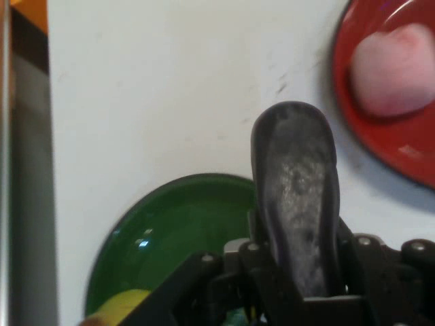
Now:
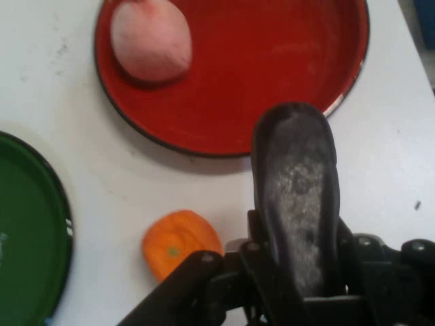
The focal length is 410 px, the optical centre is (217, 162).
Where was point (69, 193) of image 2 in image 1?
hidden
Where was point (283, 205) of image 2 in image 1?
moved
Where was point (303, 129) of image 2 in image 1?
moved
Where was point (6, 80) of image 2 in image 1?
[231, 123]
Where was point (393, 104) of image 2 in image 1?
out of view
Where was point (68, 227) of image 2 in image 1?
hidden
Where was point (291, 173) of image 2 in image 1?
moved
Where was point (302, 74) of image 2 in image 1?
out of view
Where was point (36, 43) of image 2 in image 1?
[255, 84]
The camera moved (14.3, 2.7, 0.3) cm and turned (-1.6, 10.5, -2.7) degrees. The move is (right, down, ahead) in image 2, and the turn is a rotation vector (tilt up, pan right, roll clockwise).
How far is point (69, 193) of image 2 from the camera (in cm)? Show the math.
Match in image 1: hidden, so can't triangulate
Depth by eye ≈ 36.3 cm
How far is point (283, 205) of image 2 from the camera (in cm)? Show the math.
Match in image 1: it moved, so can't triangulate
Depth by eye ≈ 15.4 cm
